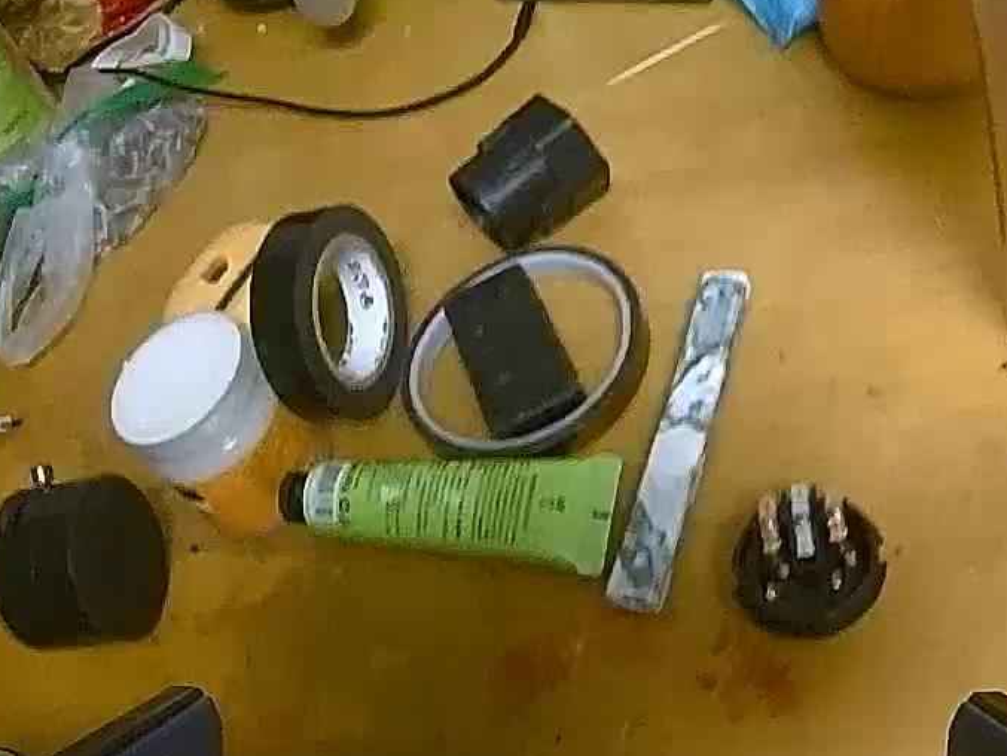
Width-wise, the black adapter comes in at 5.2 cm.
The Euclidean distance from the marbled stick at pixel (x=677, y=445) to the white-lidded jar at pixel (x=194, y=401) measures 15.2 cm.
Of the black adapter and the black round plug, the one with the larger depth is the black adapter.
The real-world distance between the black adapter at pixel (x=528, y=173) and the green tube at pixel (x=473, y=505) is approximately 12.6 cm.
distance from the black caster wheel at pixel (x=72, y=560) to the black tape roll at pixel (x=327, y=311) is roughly 11.8 cm
